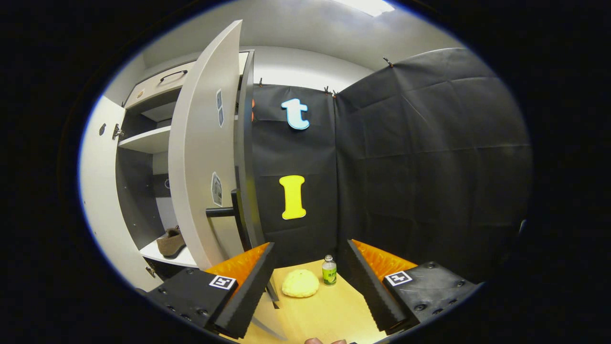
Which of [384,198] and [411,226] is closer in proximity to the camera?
[411,226]

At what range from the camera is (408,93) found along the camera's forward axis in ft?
1.841

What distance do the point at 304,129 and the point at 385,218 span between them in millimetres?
900

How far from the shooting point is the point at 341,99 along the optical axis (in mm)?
1130

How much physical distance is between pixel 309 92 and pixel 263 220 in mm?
1220

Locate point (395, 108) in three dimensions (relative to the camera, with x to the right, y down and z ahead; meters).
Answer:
(0.495, -0.424, 0.673)

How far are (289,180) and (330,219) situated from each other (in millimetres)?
478

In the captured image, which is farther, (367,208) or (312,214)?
(312,214)

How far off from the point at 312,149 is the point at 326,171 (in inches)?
8.59

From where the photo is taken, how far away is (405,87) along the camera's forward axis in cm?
56.4

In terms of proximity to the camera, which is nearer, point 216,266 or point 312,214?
point 216,266

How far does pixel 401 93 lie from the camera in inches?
23.81

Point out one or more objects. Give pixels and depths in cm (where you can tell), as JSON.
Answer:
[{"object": "yellow sponge", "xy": [300, 283], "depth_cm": 53.1}, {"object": "floor", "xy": [329, 310]}]

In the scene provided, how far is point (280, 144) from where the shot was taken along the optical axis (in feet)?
3.403

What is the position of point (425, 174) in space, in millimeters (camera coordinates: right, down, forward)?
(552, -6, 556)

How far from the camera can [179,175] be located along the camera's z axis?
0.268ft

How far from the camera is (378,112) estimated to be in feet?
2.604

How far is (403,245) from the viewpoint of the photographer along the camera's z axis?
0.639 m
